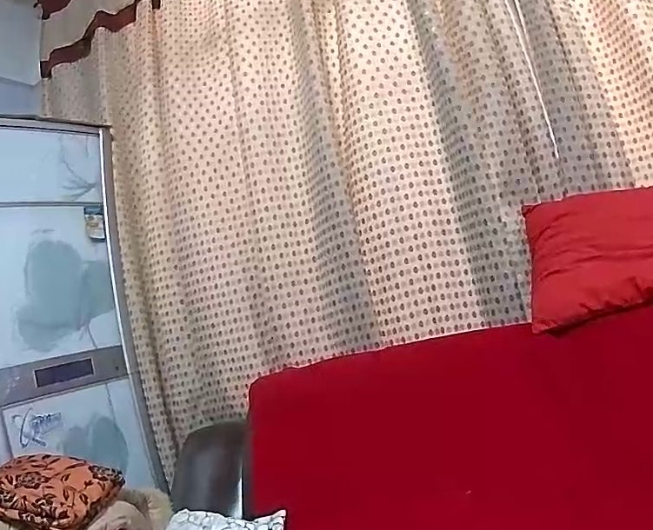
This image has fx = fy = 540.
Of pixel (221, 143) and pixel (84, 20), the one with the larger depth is pixel (84, 20).
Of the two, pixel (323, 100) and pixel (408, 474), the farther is pixel (323, 100).
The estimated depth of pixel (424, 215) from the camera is 1.23 metres.
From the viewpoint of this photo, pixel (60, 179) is 1.40 metres away.
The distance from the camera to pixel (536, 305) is 0.97 metres.
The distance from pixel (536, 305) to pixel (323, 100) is 0.75 metres.
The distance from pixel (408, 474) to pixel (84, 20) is 1.99 metres.
